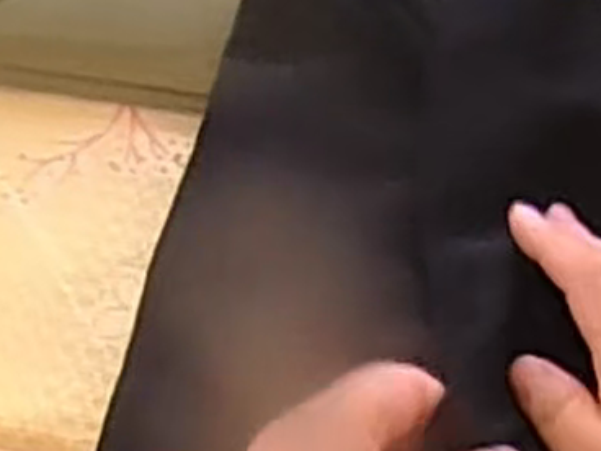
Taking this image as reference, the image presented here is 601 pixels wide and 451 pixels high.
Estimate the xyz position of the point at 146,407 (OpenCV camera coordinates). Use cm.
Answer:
(-5.7, 6.7, 46.6)

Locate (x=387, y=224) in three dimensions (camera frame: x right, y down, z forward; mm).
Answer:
(33, 0, 469)

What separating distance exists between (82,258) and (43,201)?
33 millimetres

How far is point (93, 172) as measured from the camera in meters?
0.529

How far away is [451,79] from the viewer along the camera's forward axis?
50.3 cm

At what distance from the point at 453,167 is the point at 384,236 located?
0.135 ft

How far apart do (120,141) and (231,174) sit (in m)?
0.069

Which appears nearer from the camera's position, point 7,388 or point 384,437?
point 384,437

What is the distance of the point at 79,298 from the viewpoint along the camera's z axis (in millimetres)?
502

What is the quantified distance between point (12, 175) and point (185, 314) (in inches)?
4.29

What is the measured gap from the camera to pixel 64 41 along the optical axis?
552 millimetres

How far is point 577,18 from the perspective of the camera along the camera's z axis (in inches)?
21.04

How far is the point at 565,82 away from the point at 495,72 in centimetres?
3.0

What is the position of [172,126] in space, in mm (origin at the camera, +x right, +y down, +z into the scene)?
(-54, -42, 539)

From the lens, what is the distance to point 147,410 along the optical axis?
0.465 meters

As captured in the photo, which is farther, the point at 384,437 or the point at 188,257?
the point at 188,257

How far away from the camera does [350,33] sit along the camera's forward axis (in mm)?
503

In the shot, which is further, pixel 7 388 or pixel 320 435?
pixel 7 388

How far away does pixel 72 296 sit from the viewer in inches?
19.77

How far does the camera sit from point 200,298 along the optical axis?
18.70 inches

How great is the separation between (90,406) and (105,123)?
12.9cm
